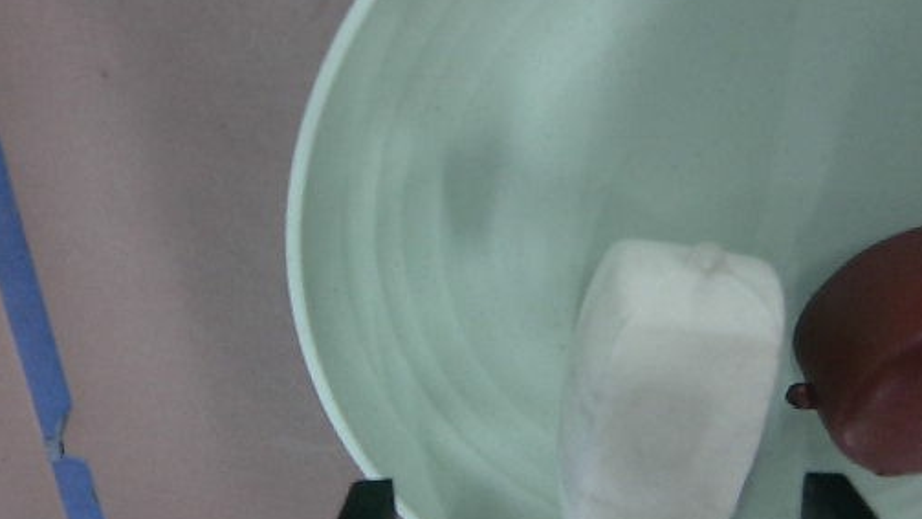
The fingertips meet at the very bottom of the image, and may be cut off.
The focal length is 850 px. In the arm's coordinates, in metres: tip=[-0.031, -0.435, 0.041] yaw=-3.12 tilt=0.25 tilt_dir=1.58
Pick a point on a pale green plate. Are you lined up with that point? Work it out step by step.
Pale green plate: pixel (783, 15)
Going straight down, the gripper lands at: (593, 495)
Error right in the image ~ 0.040 m
Error up in the image ~ 0.086 m
Image right, in the arm's axes = (cos(yaw), sin(yaw)) = (cos(-3.12), sin(-3.12)) = (-1.000, -0.022)
Image up, in the arm's axes = (-sin(yaw), cos(yaw)) = (0.022, -1.000)
Move = error right * image right + error up * image up = 0.040 * (-1.000, -0.022) + 0.086 * (0.022, -1.000) = (-0.038, -0.087) m
Goal = tip + move = (-0.031, -0.435) + (-0.038, -0.087) = (-0.069, -0.522) m
Distance to move = sqrt((-0.038)**2 + (-0.087)**2) = 0.095 m
Lined up (within 0.02 m)? 0.095 >= 0.02, so no
